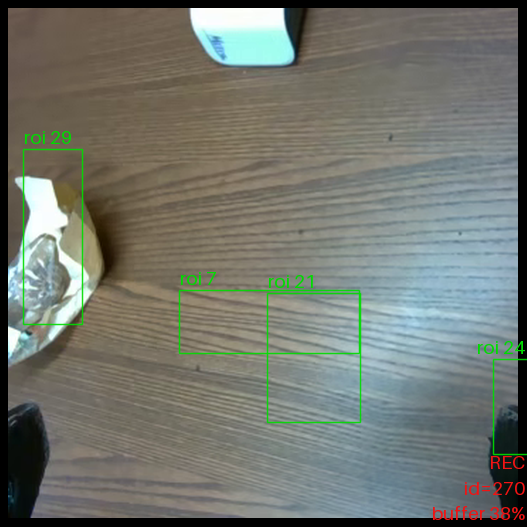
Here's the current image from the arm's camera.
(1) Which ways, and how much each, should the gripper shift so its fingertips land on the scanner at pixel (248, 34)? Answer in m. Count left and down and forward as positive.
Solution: (0.018, -0.085, 0.371)
